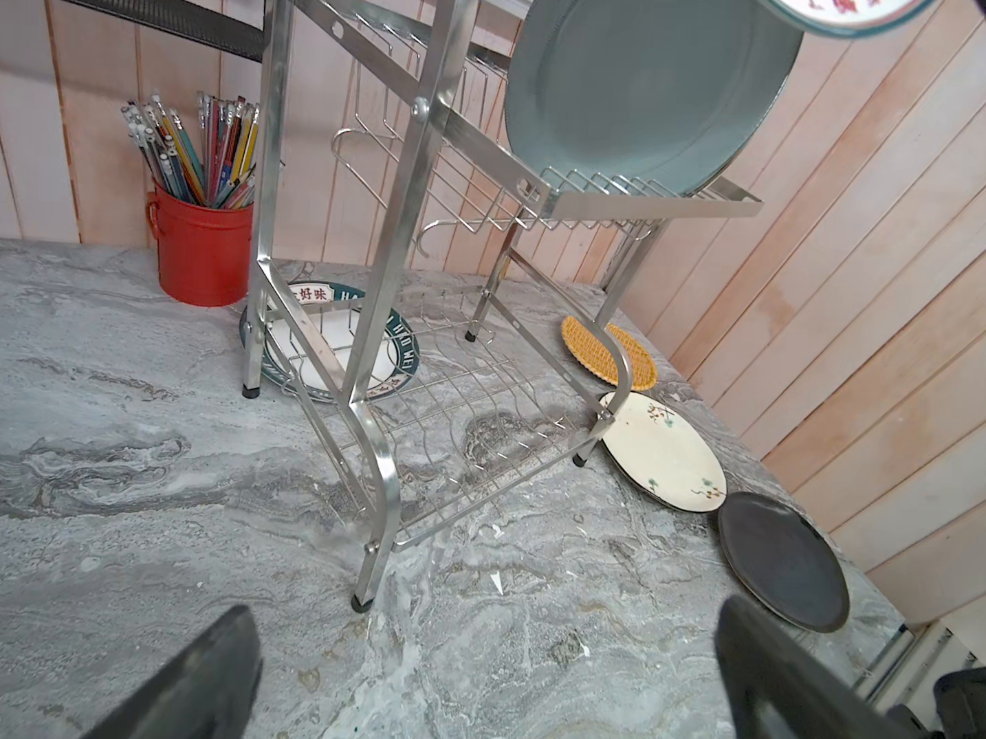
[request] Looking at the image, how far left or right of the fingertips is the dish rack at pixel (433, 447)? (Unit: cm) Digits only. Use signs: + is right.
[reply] -5.2
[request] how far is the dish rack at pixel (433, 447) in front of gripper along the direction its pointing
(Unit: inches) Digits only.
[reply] 13.8
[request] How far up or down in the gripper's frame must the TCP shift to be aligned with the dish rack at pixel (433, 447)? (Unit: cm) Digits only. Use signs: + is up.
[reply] -21.6
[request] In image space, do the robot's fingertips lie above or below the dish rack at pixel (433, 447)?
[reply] below
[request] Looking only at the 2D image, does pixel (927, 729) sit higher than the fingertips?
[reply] no
